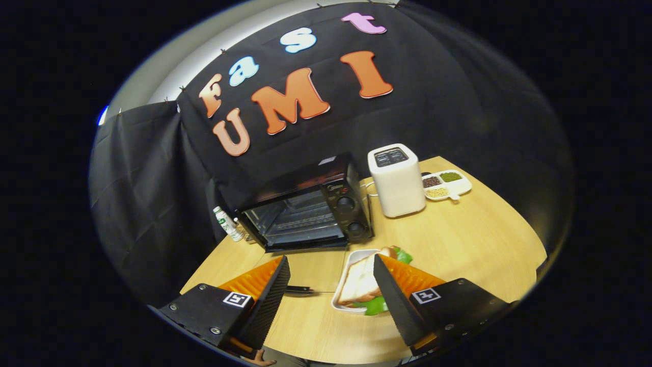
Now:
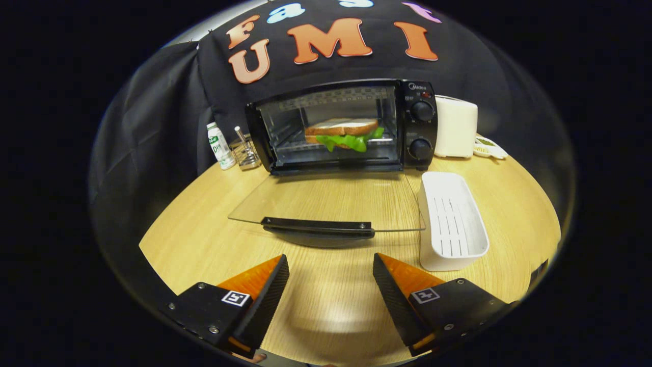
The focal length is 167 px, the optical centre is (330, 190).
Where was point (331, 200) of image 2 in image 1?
[303, 270]
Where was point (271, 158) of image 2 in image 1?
[263, 241]
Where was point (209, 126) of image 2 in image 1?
[215, 211]
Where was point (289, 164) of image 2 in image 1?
[276, 244]
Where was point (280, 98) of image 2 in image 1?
[253, 206]
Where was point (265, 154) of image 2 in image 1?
[258, 239]
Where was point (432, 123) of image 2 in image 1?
[357, 210]
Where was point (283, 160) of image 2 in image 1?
[272, 241]
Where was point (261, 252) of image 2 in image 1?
hidden
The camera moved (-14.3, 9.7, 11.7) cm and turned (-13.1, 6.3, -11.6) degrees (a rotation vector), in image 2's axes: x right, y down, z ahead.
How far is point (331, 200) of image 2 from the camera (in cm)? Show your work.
In image 1: (303, 270)
Lens distortion: too large to triangulate
Depth ≈ 26.3 cm
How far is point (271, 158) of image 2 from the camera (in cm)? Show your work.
In image 1: (263, 241)
Lens distortion: too large to triangulate
Depth ≈ 31.2 cm
